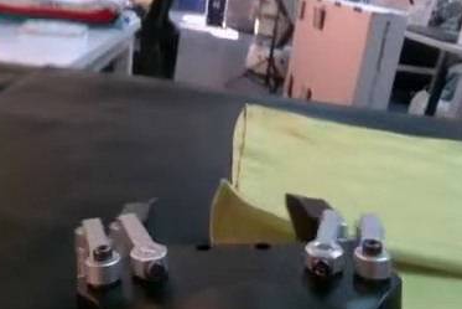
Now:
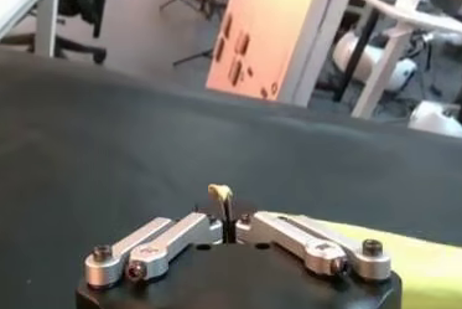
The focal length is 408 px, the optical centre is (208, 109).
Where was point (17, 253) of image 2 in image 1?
[95, 177]
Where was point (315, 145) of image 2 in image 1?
[366, 128]
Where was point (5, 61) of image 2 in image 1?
[88, 77]
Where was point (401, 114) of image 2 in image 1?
out of view
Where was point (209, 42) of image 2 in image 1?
hidden
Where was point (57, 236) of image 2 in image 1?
[127, 170]
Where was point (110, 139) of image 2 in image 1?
[173, 120]
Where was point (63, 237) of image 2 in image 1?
[132, 171]
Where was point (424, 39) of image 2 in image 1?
out of view
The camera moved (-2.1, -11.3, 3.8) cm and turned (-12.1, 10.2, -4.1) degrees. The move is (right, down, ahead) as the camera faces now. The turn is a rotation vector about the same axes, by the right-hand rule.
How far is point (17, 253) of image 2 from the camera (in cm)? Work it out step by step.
In image 1: (95, 177)
Lens distortion: small
Without the rotation = (95, 177) rotated by (12.1, -10.2, 4.1) degrees = (12, 80)
Disparity in y = 80 − 253 = -173 px
Pixels from centre = 80 − 109 = -29 px
Depth = (focal length × move down − pixels from centre × move ahead) / disparity = (408 × (-11.3) − (-29) × 3.8) / (-173) = (-4610.4 − (-110.2)) / (-173) = -4500.2 / (-173) = 26.0 cm
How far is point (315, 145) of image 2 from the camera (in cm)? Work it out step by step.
In image 1: (366, 128)
Lens distortion: small
Without the rotation = (366, 128) rotated by (12.1, -10.2, 4.1) degrees = (289, 51)
Disparity in y = 51 − 145 = -94 px
Pixels from centre = 51 − 109 = -58 px
Depth = (focal length × move down − pixels from centre × move ahead) / disparity = (408 × (-11.3) − (-58) × 3.8) / (-94) = (-4610.4 − (-220.4)) / (-94) = -4390 / (-94) = 46.7 cm
